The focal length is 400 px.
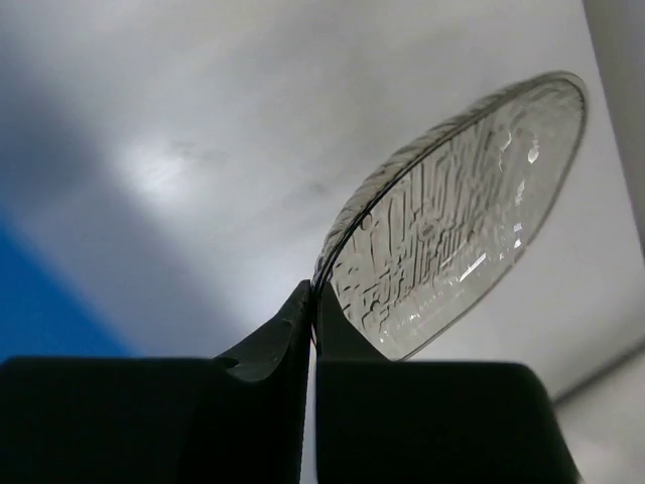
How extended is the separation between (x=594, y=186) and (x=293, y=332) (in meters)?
0.34

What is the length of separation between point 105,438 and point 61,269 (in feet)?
0.92

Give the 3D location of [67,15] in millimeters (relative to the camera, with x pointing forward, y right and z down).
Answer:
(213, -144, -122)

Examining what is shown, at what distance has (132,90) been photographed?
233 mm

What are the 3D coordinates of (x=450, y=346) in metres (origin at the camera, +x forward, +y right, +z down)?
(0.358, 0.108, 0.097)

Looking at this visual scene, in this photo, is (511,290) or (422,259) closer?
(422,259)

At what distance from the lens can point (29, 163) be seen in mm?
234

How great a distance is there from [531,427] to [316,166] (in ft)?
0.83

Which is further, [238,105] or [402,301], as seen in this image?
[238,105]

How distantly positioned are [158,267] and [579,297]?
1.241ft

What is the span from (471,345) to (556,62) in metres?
0.24

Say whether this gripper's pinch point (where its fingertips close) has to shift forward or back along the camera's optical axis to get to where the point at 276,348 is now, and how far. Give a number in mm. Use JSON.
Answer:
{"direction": "back", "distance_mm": 64}

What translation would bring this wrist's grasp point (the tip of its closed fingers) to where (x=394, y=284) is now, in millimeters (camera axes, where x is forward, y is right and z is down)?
(32, 35, 2)

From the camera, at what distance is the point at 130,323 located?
0.929 ft

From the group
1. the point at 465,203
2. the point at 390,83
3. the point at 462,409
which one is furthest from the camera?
the point at 390,83

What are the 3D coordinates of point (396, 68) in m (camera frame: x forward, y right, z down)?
(0.264, 0.044, -0.115)

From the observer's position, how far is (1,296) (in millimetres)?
254

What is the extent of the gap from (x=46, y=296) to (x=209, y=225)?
0.384 feet

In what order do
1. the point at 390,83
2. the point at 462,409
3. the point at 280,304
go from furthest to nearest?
the point at 280,304 > the point at 390,83 > the point at 462,409

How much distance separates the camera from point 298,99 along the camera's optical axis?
0.26m

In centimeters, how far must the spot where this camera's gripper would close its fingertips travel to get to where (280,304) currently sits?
16.4

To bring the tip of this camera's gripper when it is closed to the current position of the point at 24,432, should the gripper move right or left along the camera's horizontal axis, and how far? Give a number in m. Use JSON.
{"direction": "left", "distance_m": 0.018}

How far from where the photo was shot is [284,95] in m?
0.25

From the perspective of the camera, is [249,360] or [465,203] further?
[465,203]

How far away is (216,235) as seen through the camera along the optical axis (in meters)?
0.28

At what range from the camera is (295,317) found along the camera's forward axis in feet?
0.35

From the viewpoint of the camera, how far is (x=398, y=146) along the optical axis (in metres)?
0.28
